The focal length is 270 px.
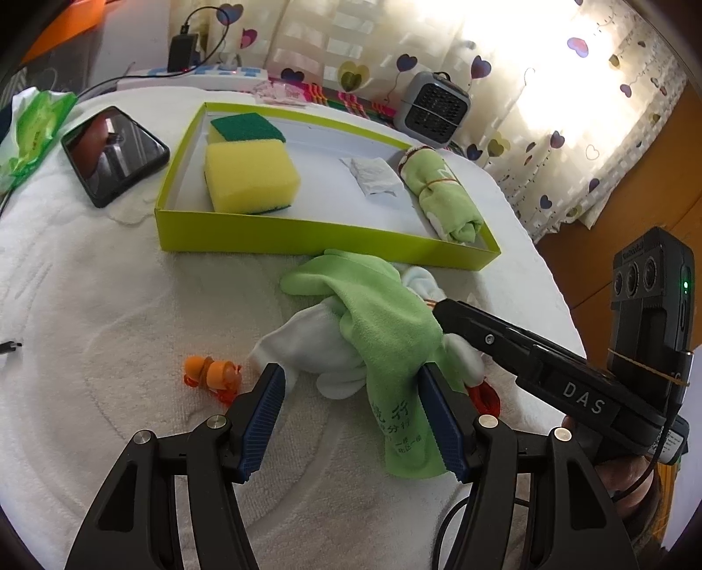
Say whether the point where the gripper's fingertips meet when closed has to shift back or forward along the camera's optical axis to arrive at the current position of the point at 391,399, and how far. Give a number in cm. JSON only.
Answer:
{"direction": "back", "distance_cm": 2.1}

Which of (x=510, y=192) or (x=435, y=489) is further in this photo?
(x=510, y=192)

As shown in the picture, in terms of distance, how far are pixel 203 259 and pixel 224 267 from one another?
15 mm

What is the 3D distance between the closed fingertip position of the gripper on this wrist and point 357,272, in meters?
0.05

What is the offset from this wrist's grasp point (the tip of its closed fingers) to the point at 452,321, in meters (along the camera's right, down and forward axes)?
(0.055, -0.022, 0.006)

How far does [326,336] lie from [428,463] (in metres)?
0.08

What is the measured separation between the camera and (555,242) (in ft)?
2.66

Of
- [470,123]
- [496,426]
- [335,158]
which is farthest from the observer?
[470,123]

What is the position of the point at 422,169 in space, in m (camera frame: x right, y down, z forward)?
(0.073, -0.130, 0.244)

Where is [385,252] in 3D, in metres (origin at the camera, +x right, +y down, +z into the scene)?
(0.025, -0.032, 0.187)

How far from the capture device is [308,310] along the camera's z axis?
0.12m

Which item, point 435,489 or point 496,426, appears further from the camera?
point 435,489

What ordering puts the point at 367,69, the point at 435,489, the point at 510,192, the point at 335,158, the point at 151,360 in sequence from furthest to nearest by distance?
1. the point at 510,192
2. the point at 367,69
3. the point at 335,158
4. the point at 435,489
5. the point at 151,360

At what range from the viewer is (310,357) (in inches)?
4.85

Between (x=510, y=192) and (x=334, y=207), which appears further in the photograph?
(x=510, y=192)

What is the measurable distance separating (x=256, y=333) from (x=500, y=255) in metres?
0.30

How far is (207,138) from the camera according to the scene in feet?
0.60

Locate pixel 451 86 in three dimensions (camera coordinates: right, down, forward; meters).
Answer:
(0.171, -0.357, 0.328)

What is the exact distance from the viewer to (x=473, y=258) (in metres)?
0.22

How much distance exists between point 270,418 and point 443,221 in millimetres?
209

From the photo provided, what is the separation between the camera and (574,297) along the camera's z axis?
2.530 ft

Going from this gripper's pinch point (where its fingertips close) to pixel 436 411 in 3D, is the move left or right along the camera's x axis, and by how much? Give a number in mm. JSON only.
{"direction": "right", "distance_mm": 32}

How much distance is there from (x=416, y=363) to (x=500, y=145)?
730mm

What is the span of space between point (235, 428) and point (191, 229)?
0.11 metres

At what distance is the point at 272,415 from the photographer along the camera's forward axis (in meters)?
0.10

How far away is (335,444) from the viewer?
125mm

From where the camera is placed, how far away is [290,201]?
0.18 m
